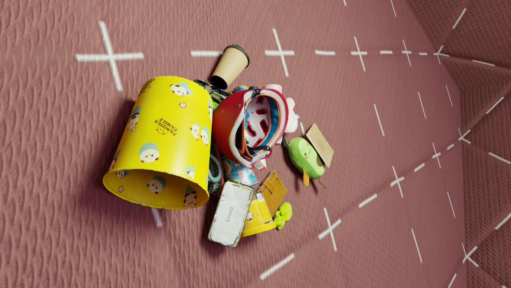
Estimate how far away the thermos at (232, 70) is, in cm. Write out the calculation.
Edge pixels: (243, 49), (211, 83)
Actual size across the line of sight ≈ 14.8 cm
Size in pixels = √((243 − 211)² + (83 − 49)²) = 47 px
Focal length ≈ 370 px
Distance from the camera = focal length × actual size ÷ size in pixels = 370 × 14.8 ÷ 47 = 116.5 cm
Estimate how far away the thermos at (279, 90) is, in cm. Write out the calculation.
Edge pixels: (276, 84), (276, 143)
Actual size across the line of sight ≈ 19.9 cm
Size in pixels = 143 − 84 = 59 px
Distance from the camera = focal length × actual size ÷ size in pixels = 370 × 19.9 ÷ 59 = 124.8 cm
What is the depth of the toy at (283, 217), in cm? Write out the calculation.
Edge pixels: (291, 205), (275, 223)
Actual size across the line of sight ≈ 8.0 cm
Size in pixels = √((291 − 275)² + (223 − 205)²) = 24 px
Distance from the camera = focal length × actual size ÷ size in pixels = 370 × 8.0 ÷ 24 = 123.3 cm
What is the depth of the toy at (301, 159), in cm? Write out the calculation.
Edge pixels: (295, 137), (324, 188)
Actual size across the line of sight ≈ 21.5 cm
Size in pixels = √((324 − 295)² + (188 − 137)²) = 59 px
Distance from the camera = focal length × actual size ÷ size in pixels = 370 × 21.5 ÷ 59 = 134.8 cm
